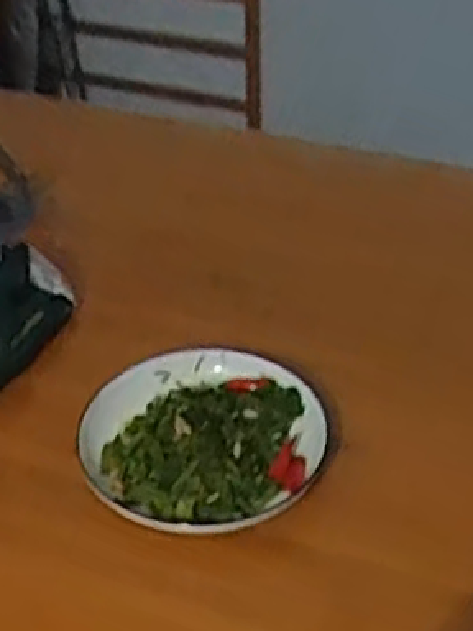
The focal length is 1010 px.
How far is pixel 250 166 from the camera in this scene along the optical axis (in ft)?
3.95

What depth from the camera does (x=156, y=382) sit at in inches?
36.03

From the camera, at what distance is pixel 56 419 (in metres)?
0.91

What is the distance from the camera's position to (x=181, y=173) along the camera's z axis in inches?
48.10

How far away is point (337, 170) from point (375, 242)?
0.619 feet

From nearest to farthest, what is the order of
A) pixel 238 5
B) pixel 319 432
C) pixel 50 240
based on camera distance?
pixel 319 432, pixel 50 240, pixel 238 5

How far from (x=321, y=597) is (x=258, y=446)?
0.470ft

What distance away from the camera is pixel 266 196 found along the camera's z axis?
3.873 feet

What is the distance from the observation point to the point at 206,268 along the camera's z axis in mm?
1023

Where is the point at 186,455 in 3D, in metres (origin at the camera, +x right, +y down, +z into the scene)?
(-0.040, 0.111, 0.792)

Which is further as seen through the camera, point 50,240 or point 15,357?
point 50,240

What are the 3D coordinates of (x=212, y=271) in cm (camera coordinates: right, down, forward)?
(-2.4, -4.3, 102.4)

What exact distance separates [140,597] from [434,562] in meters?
0.24

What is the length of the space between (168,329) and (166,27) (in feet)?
4.32

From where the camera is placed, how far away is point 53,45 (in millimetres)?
2124

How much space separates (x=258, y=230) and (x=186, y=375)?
237 millimetres

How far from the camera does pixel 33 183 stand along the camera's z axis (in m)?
1.16

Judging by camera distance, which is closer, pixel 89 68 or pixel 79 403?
pixel 79 403

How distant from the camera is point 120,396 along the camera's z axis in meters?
0.90

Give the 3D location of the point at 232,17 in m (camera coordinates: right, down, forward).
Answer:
(-0.009, -0.580, 2.066)

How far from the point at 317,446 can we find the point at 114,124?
644 mm

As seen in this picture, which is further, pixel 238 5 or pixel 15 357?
pixel 238 5

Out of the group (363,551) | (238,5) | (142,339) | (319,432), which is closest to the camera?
(363,551)
